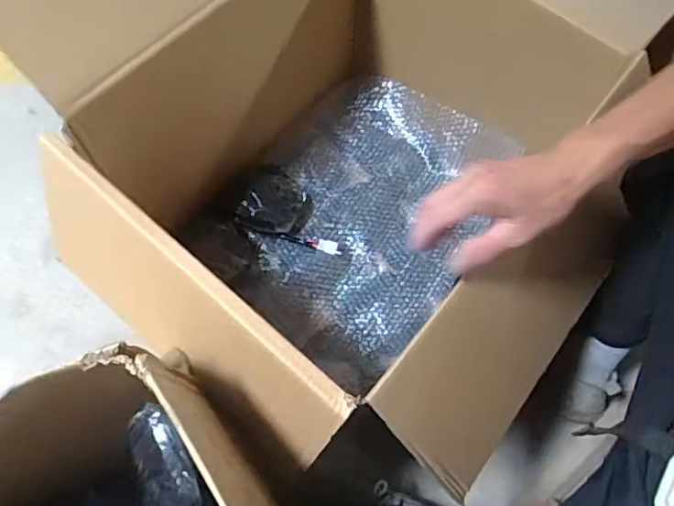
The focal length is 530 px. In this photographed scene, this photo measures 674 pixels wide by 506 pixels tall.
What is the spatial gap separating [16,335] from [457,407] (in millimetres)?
705

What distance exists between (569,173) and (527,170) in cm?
3.4

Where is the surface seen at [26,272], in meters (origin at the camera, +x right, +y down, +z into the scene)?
(-0.519, 0.033, 0.883)

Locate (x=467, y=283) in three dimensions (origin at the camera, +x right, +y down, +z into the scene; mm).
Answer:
(118, 28, 479)

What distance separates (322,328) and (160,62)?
43.2 cm

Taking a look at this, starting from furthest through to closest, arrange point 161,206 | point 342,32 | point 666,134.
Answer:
point 342,32 > point 161,206 > point 666,134

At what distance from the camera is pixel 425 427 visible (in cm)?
48.6

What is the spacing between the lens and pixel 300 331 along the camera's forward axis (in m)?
0.81

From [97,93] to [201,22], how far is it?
0.521ft

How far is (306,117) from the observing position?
3.137 feet

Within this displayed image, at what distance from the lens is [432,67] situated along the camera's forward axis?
0.93 metres

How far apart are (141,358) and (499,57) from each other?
75.5 cm

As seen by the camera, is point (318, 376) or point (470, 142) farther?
point (470, 142)

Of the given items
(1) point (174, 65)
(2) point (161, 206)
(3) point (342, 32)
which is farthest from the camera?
(3) point (342, 32)

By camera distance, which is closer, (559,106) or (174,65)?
(174,65)

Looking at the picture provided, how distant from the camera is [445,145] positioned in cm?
91.9

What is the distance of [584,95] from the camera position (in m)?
0.93

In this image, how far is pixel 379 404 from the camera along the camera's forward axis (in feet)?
1.45

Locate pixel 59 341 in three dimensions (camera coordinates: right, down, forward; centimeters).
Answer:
(-43.8, 14.0, 83.5)

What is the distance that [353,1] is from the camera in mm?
841

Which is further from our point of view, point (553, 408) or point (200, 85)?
point (553, 408)

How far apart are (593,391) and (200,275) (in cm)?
60.8

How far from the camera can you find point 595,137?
1.461ft
